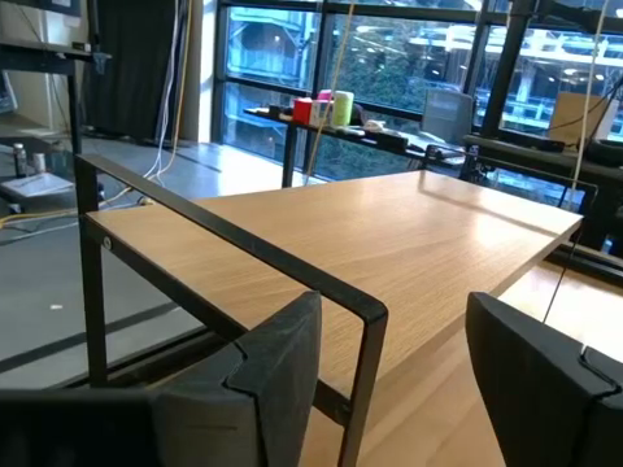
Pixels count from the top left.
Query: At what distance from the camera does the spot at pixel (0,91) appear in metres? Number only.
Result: 3.37
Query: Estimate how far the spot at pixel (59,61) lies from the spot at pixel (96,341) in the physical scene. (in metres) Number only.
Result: 3.14
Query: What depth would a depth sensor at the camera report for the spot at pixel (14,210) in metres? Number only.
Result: 2.66
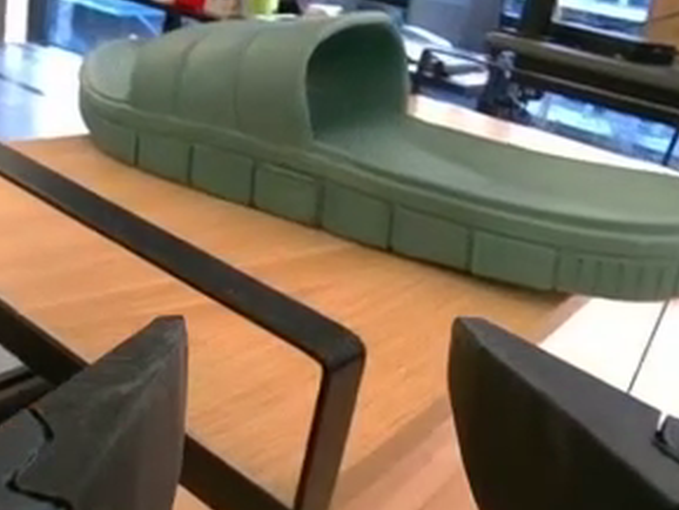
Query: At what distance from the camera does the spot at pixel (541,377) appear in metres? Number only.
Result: 0.09
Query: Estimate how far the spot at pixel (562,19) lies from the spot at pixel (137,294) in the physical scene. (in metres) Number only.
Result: 1.11
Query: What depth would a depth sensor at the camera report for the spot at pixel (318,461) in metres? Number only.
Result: 0.12
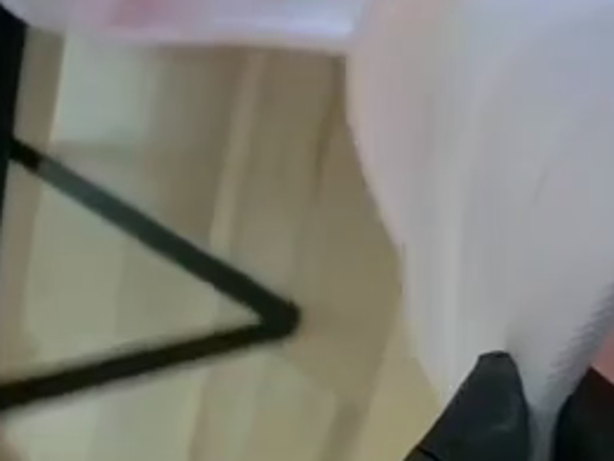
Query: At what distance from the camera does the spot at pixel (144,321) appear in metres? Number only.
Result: 0.31
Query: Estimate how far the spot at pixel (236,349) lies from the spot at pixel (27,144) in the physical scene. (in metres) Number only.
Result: 0.15
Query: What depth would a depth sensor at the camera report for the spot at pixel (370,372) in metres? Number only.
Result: 0.24
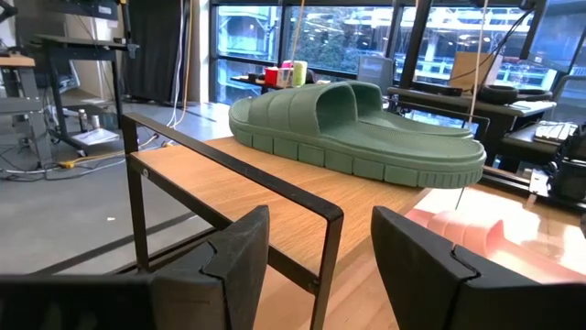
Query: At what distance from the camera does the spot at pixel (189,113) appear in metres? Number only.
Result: 4.14
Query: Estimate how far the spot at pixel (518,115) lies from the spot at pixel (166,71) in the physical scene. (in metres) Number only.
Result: 4.41
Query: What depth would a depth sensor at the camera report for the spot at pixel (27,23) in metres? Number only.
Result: 2.71
